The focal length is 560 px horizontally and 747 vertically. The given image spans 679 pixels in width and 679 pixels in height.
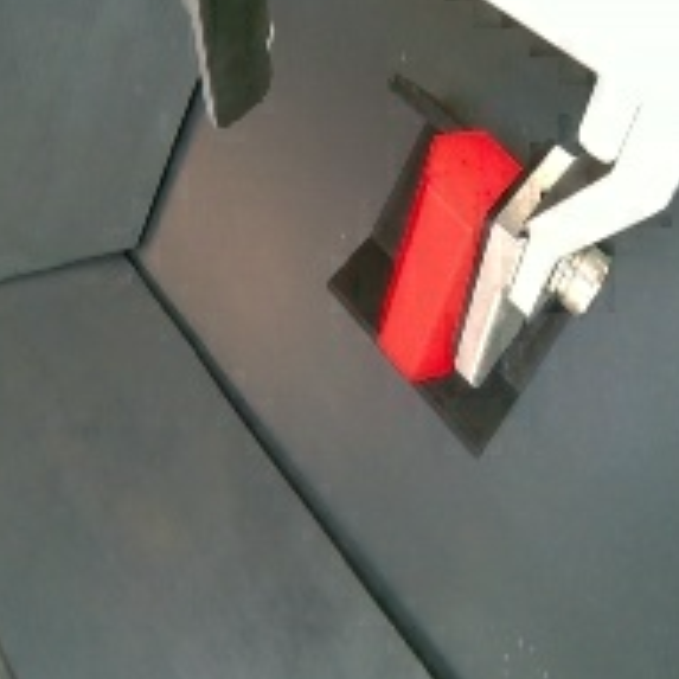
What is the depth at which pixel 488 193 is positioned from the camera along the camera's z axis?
24.8 centimetres

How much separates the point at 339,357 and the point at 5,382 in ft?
0.884

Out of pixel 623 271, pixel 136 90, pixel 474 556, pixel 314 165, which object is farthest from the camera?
pixel 136 90

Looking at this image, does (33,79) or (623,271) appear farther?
(33,79)

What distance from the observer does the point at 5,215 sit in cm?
43.9

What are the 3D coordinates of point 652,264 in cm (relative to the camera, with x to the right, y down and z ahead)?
(16.6, -3.0, 29.7)

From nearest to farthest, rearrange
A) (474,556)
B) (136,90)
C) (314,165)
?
(474,556)
(314,165)
(136,90)

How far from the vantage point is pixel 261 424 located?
0.430 metres

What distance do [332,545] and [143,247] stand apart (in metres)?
0.246

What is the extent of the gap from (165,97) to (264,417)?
0.657ft

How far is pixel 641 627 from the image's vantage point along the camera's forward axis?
0.318 m

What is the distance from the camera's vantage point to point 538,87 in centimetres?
31.3

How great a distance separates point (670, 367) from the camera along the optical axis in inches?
11.75

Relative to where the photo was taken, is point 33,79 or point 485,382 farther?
point 33,79

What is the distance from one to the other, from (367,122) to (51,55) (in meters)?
0.238

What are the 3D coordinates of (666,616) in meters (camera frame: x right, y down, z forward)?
(0.179, 0.114, 0.311)

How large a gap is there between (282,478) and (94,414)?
0.152 m

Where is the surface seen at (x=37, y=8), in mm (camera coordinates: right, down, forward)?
(-216, -177, 380)

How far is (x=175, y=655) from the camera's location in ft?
1.210

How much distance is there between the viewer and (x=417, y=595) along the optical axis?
1.253ft

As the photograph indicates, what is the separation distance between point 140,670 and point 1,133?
0.315 metres

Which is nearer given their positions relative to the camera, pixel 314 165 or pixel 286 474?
pixel 314 165

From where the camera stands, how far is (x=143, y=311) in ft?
1.496
